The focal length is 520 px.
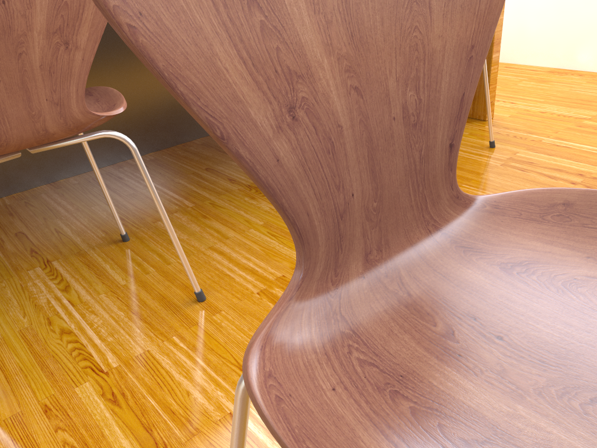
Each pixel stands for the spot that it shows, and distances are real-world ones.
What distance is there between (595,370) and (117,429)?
675 mm

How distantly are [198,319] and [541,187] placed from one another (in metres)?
0.98

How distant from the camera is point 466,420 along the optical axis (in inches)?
11.6

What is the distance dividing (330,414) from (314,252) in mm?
117

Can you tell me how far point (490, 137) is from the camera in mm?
1681

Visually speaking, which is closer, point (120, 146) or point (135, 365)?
point (135, 365)

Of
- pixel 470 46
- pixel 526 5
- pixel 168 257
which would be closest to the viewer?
pixel 470 46

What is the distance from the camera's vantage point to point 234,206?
144cm

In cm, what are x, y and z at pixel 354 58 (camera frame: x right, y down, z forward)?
(4, -12, 37)

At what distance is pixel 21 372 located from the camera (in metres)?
0.90

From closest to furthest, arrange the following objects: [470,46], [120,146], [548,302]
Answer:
[548,302]
[470,46]
[120,146]

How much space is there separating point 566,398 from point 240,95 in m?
0.26

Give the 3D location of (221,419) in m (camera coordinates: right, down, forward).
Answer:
(-0.11, 0.29, 0.78)

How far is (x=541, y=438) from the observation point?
0.92 feet

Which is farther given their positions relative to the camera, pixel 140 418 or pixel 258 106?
pixel 140 418

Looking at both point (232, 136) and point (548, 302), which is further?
point (548, 302)

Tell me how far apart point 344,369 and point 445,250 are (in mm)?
160

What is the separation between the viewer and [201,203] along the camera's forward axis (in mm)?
1476

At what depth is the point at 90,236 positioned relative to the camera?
1340 millimetres

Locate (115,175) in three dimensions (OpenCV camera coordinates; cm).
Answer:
(-60, -16, 171)

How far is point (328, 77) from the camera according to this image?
0.35 metres

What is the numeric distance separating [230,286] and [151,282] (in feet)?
0.59

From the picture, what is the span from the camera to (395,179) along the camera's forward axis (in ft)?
1.35
